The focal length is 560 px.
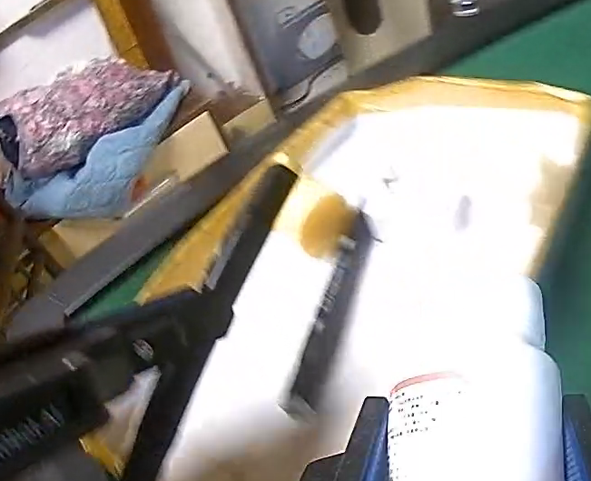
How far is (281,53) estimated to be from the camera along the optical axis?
6.591 feet

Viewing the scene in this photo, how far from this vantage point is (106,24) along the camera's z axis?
5.383 ft

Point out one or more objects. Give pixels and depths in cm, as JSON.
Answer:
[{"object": "white plastic bottle", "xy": [480, 447], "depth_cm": 8.3}]

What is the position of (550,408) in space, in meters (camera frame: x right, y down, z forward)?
(0.044, 0.030, 0.088)

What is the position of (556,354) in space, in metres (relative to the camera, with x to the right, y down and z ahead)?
(0.109, 0.048, 0.214)

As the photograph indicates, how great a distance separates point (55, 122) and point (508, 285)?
4.931 ft

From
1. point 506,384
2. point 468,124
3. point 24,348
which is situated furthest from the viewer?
point 468,124

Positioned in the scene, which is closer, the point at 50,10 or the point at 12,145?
the point at 12,145

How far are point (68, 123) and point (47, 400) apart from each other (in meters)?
1.458

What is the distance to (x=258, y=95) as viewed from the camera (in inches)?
76.85

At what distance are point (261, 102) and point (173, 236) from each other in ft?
5.361

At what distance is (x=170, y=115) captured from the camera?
1.575 m

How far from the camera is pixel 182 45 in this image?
1842mm

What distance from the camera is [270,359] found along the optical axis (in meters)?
0.269

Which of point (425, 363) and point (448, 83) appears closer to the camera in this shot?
point (425, 363)

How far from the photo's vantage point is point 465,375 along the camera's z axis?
0.297 feet

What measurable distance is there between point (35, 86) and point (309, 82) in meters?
1.045

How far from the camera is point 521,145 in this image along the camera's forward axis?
0.278 m
